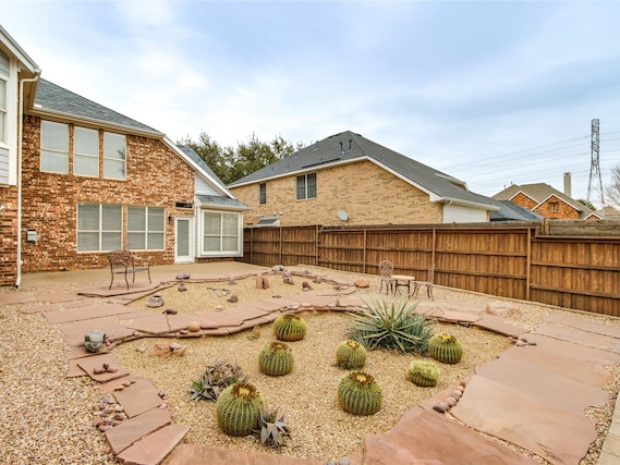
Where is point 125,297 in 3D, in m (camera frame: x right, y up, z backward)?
(-3.80, -1.34, -6.59)

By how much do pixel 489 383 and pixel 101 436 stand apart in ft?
11.7

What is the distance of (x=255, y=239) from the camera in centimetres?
1646

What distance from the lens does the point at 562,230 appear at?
759 centimetres

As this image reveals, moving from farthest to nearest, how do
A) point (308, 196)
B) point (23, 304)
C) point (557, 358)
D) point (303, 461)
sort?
1. point (308, 196)
2. point (23, 304)
3. point (557, 358)
4. point (303, 461)

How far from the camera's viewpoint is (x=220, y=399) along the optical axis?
2539mm

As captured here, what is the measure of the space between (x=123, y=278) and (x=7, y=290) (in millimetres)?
2685

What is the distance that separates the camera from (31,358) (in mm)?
3450

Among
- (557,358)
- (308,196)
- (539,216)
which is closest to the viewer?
(557,358)

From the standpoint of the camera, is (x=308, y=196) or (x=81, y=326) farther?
(x=308, y=196)

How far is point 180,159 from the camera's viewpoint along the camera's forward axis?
13950 mm

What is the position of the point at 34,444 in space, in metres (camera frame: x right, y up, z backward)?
(-1.83, -1.41, -2.10)

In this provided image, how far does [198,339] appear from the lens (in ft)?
15.4

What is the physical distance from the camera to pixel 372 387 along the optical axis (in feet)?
9.47

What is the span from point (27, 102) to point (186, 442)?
1223 cm

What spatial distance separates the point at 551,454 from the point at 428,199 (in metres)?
12.0

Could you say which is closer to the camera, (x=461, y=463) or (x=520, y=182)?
(x=461, y=463)

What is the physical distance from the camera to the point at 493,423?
276 cm

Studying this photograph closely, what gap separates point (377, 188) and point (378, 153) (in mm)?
2906

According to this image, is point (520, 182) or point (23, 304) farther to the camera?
point (520, 182)

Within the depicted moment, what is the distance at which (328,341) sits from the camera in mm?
4946

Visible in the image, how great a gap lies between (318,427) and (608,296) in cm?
742

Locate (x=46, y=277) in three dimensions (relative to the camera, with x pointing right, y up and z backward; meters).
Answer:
(-7.95, -1.34, -9.53)
